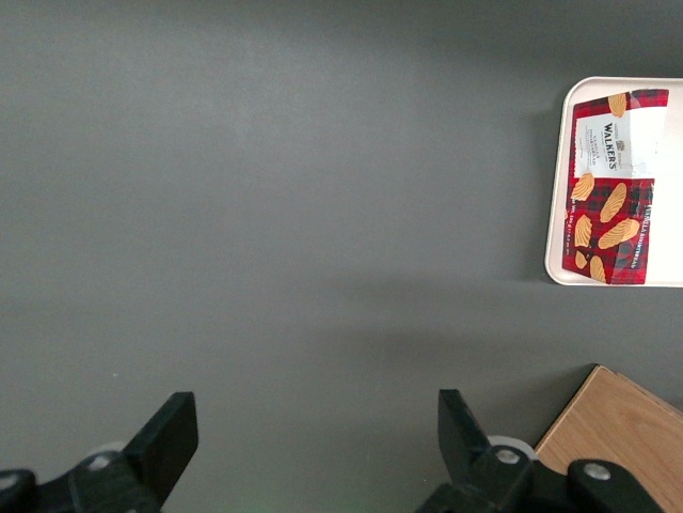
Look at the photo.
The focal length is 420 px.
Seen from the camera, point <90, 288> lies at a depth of 21.7 inches.
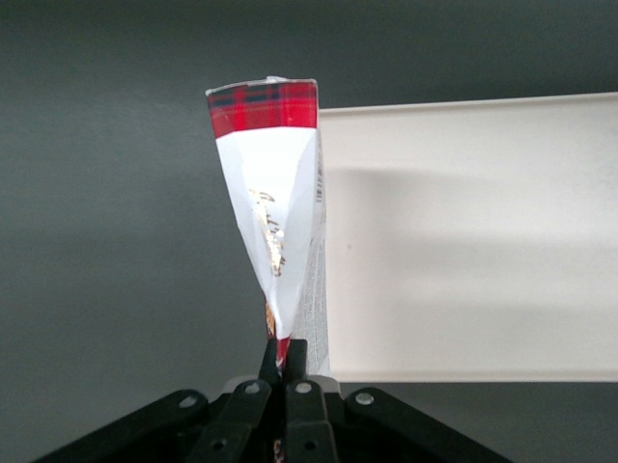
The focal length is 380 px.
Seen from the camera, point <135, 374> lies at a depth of 15.6 inches.
